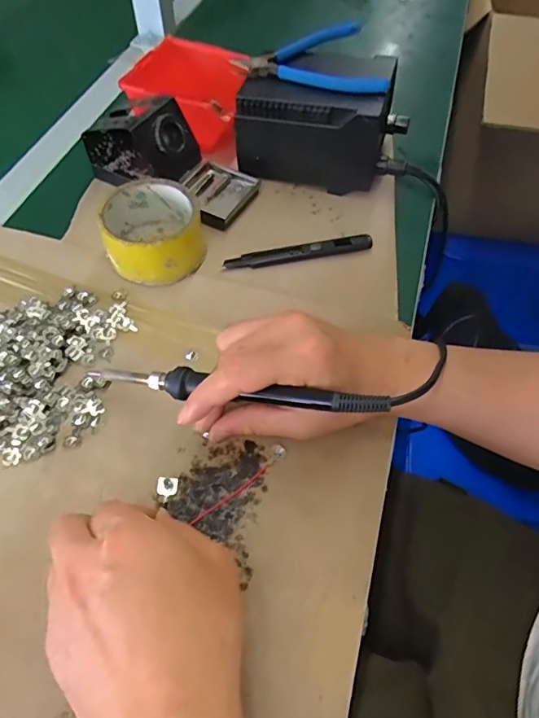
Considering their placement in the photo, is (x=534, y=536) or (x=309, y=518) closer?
(x=309, y=518)

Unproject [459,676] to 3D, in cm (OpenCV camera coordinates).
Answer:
(15.6, 26.0, 39.6)

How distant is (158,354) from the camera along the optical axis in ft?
1.267

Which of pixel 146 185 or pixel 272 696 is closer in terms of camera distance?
pixel 272 696

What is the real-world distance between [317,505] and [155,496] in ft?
0.357

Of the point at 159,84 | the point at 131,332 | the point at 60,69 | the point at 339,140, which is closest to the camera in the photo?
the point at 131,332

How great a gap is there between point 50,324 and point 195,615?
261mm

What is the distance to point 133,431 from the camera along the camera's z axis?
352mm

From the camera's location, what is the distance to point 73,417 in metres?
0.352

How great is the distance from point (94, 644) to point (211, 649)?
0.053 m

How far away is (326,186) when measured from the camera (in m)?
0.500

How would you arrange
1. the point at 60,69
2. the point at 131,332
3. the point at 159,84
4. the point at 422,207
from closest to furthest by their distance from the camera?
the point at 131,332, the point at 422,207, the point at 159,84, the point at 60,69

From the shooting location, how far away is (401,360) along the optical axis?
337 mm

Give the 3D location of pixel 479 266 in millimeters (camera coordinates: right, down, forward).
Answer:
(515, -227, 1188)

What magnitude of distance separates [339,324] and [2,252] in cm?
30.8

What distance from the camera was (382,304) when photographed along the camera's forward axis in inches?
16.64

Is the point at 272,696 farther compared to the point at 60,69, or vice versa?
the point at 60,69

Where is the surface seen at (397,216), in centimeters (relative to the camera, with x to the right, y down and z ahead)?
(12.8, -14.2, 48.2)

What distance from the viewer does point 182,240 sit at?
402 mm

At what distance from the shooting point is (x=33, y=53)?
1315mm

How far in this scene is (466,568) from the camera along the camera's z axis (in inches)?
18.48

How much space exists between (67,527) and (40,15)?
1.450 m

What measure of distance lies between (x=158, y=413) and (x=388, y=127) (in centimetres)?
36.2
